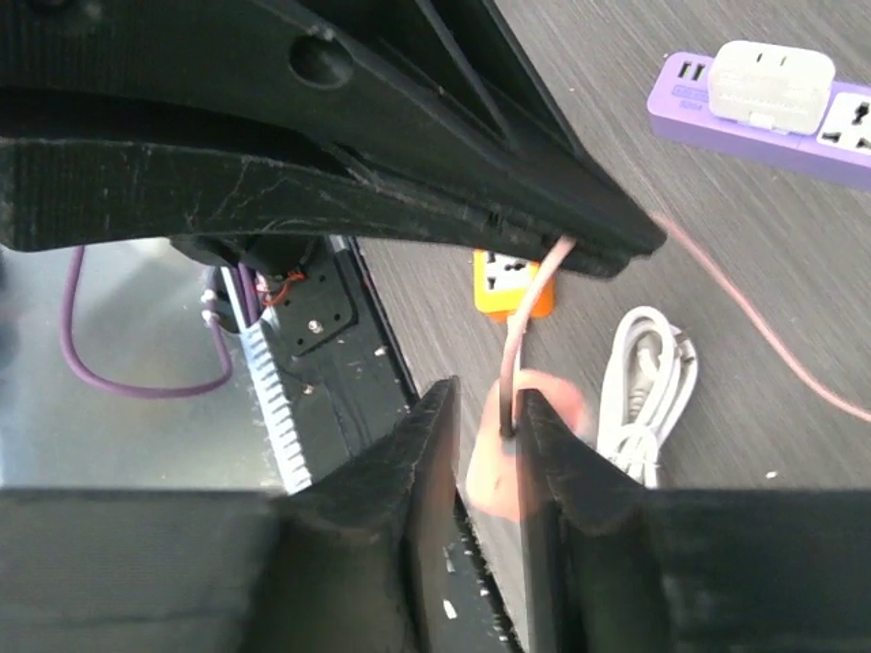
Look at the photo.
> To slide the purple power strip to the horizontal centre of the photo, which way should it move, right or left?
left
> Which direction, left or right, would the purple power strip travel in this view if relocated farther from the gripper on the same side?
right
